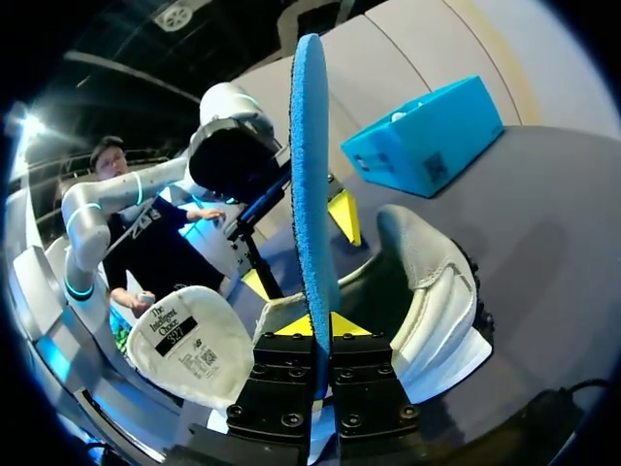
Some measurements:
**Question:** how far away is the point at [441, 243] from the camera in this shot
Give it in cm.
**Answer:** 9.3 cm

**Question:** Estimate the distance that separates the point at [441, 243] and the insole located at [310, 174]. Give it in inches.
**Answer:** 2.9 in

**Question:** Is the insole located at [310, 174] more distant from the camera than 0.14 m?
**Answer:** no

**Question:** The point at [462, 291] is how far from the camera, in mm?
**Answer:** 87 mm

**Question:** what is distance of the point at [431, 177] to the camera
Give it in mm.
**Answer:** 291 mm

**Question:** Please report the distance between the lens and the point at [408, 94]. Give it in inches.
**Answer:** 55.3 in

